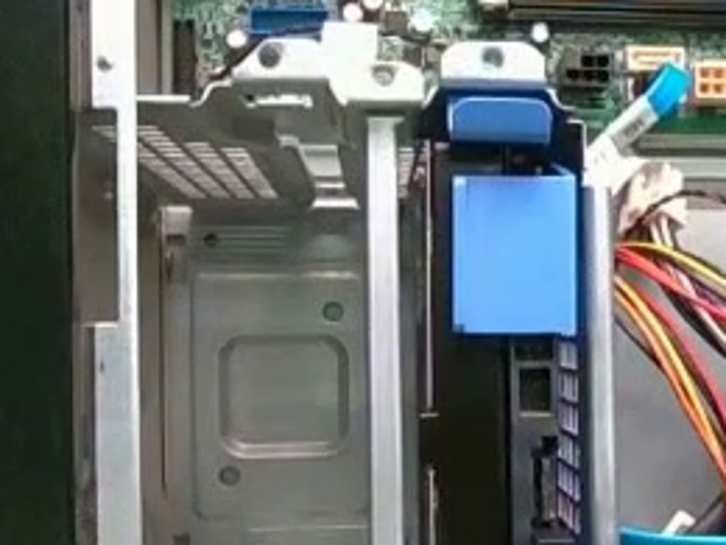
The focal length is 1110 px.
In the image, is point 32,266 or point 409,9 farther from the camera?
point 409,9

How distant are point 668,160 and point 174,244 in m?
0.151

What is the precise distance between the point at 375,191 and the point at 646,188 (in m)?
0.158

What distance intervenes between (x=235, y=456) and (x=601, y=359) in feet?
0.557

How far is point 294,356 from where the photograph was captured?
1.099 feet

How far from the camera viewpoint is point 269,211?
0.334m

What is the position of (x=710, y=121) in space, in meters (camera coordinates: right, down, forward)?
(0.104, -0.046, 0.323)

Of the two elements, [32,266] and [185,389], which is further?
[185,389]

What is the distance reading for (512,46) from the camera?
0.182 meters

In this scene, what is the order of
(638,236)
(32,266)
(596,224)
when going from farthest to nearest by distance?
(638,236) > (596,224) > (32,266)

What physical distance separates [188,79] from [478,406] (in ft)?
0.559

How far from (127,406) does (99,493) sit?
13 millimetres

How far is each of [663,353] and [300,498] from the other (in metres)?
0.125

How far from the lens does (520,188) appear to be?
0.181 m

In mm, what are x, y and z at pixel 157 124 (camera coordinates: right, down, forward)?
(-35, -26, 202)

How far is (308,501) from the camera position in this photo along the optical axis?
1.090ft

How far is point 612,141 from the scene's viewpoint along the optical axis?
27.2 cm

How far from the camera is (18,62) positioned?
168 millimetres

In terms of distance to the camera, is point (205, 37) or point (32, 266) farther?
point (205, 37)

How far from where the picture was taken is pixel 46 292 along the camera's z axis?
16.6cm

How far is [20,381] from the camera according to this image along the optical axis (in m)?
0.165

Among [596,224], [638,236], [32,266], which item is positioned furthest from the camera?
[638,236]

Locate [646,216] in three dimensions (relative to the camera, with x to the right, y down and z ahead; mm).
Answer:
(82, -16, 314)
